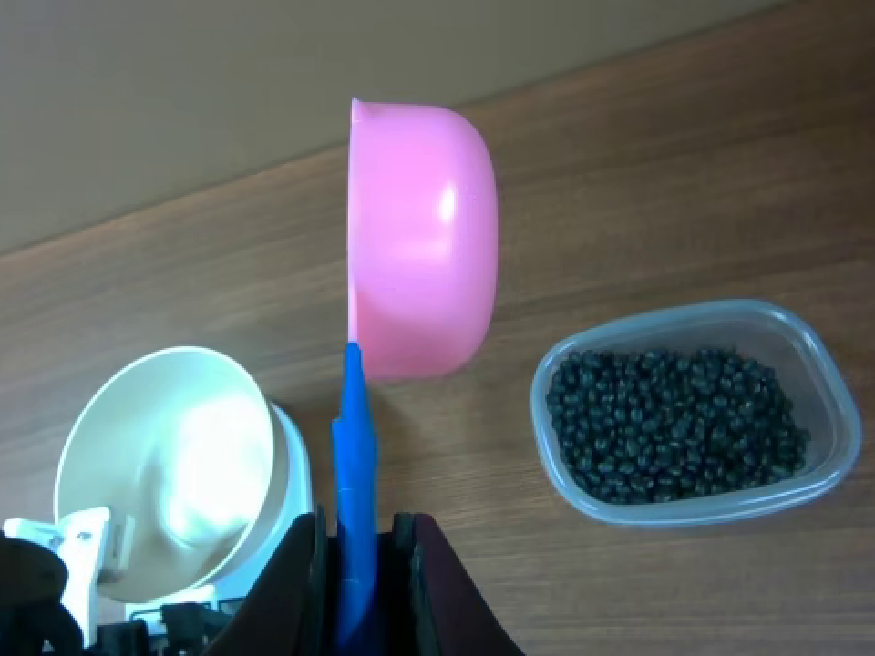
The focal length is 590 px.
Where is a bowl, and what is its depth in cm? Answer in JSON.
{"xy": [748, 327], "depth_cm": 35.2}
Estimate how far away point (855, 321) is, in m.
0.387
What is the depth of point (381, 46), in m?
0.511
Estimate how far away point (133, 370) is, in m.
0.438
